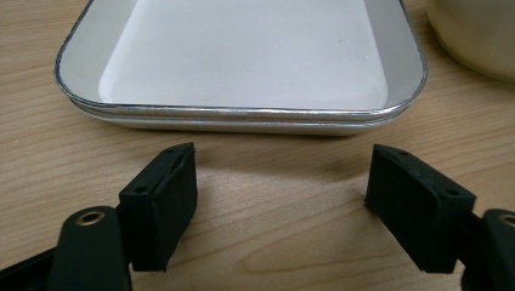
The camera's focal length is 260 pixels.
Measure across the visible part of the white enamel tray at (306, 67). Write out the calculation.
Physical size: about 14.8 cm
Edge pixels: (56, 67), (425, 67)
Size in pixels = 425 - 56 = 369 px
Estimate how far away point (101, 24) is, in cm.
13.1
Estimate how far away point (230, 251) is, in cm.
9.6
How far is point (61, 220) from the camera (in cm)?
10.1
